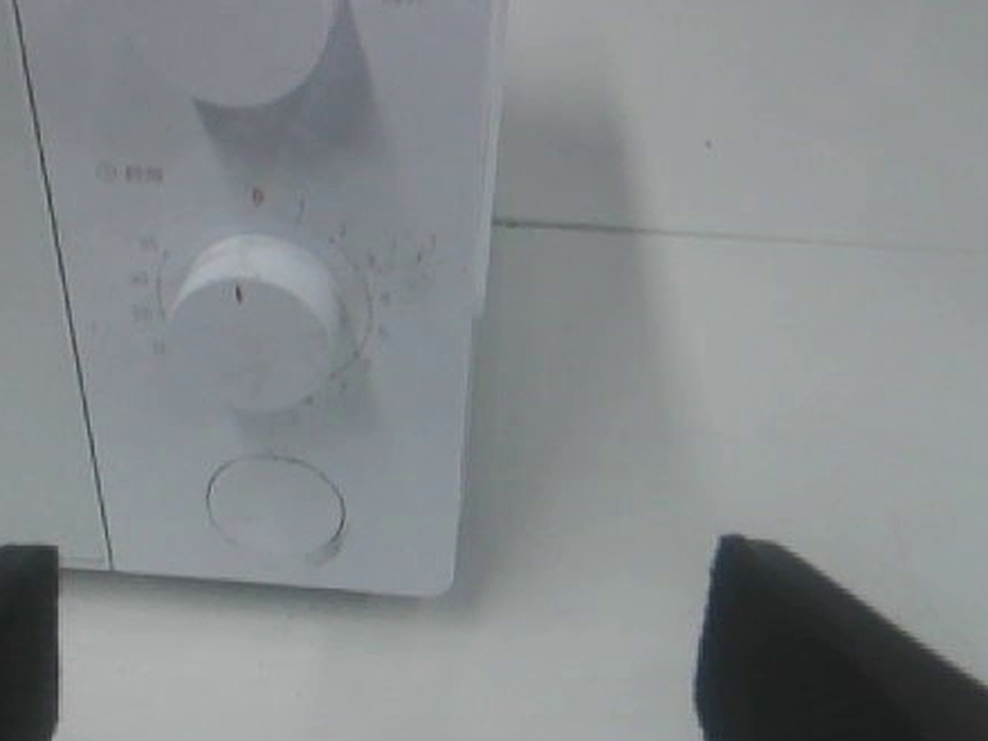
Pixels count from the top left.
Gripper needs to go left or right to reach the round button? To center on the round button, the arm must translate left.
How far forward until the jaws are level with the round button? The forward offset of the round button from the gripper's fingertips along the gripper's pointing direction is 15.0 centimeters.
